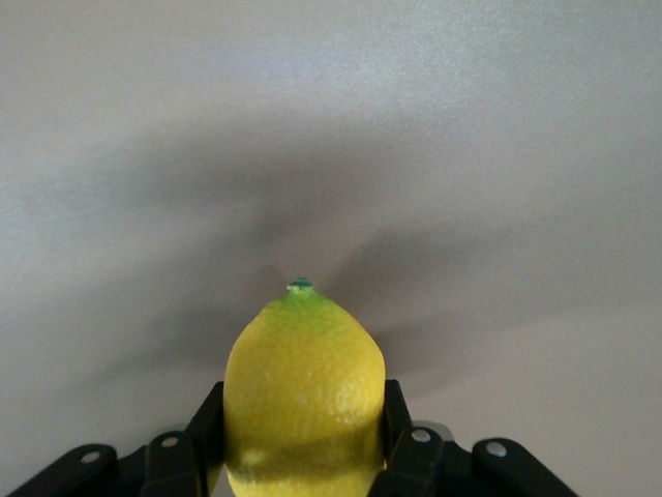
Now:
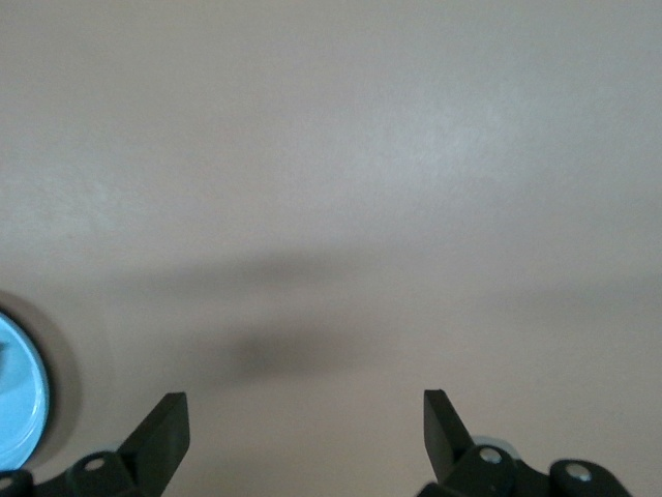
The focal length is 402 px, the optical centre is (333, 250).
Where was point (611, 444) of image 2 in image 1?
out of view
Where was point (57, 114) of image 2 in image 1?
out of view
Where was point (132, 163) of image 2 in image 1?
out of view
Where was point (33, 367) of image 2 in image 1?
out of view
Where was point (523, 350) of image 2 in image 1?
out of view
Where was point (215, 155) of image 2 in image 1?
out of view
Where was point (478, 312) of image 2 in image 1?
out of view
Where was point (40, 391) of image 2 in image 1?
out of view
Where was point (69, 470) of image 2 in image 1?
on the gripper
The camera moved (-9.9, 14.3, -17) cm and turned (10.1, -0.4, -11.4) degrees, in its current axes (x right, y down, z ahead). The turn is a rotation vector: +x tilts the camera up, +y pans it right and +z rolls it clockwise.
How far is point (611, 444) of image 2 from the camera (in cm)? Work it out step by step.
Match in image 1: out of view, so can't triangulate
Depth by eye ≈ 37.5 cm
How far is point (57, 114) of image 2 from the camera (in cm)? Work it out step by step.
Match in image 1: out of view, so can't triangulate
Depth by eye ≈ 36.4 cm
